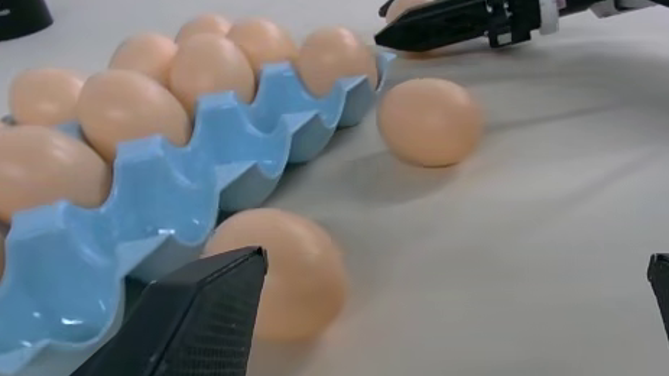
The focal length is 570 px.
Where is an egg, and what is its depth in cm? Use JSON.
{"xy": [305, 289], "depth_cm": 17.6}
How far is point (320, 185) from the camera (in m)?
0.274
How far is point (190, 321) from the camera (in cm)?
7.0
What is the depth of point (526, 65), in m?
0.371
